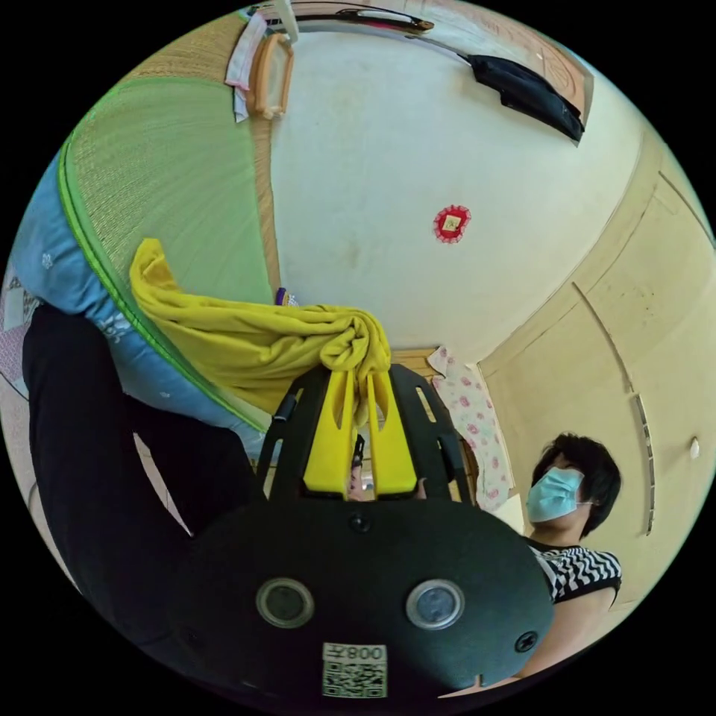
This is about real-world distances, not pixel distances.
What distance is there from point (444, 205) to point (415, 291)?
82.8 centimetres

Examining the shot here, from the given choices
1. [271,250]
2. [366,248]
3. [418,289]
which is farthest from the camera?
[418,289]

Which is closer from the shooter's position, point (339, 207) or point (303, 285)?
point (339, 207)

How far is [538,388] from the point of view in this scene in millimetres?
2223

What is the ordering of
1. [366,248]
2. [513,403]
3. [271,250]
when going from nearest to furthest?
[271,250] → [366,248] → [513,403]

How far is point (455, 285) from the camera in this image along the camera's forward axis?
5.979 ft

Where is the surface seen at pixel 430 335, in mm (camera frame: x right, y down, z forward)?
(851, -372, 2492)

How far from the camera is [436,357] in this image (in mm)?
2610

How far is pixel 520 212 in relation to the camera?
3.654 ft

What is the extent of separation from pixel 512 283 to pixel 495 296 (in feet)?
0.782

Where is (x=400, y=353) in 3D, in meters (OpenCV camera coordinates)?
(0.497, -0.156, 2.628)

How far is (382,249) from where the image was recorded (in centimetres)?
143.4

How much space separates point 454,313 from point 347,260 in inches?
53.96

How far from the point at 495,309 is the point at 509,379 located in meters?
1.222

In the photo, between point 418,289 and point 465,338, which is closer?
point 418,289

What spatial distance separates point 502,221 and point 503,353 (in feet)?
7.369

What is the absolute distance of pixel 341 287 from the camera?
1.697 metres

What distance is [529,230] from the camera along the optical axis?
1247 mm

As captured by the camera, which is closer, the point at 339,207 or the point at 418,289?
the point at 339,207

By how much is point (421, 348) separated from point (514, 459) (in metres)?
2.171

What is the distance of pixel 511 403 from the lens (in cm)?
266.4

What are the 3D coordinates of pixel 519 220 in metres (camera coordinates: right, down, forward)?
(1.299, -1.191, 1.182)

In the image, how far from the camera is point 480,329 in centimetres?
251.5
